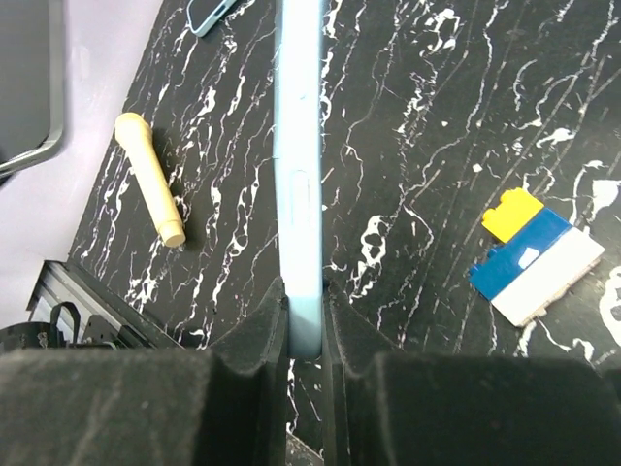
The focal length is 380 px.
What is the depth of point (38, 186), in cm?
63.1
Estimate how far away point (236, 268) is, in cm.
40.6
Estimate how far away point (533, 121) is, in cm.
26.9
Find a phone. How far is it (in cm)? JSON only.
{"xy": [204, 14], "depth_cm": 53.7}
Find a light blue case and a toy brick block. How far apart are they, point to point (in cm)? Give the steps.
Light blue case: pixel (298, 18), depth ≈ 11.7 cm
Toy brick block: pixel (503, 220), depth ≈ 23.7 cm
Difference across the image ≈ 13.7 cm
Depth difference = 23.7 - 11.7 = 12.0 cm
Total distance = sqrt(difference across the image^2 + depth difference^2) = sqrt(13.7^2 + 12.0^2) = 18.2 cm
